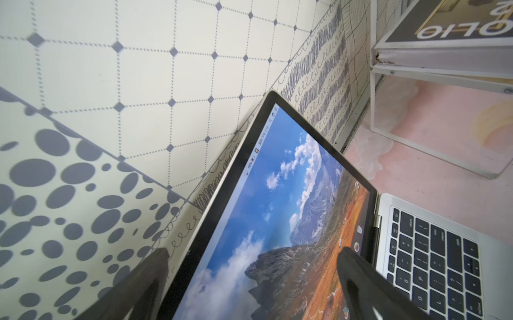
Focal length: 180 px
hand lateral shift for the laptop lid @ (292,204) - 4 centimeters to the right.
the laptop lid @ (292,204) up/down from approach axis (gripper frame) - 3 centimeters down.
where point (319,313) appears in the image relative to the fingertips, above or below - Below.
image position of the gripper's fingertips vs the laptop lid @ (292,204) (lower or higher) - Lower.
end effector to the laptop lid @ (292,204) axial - 7 centimeters.
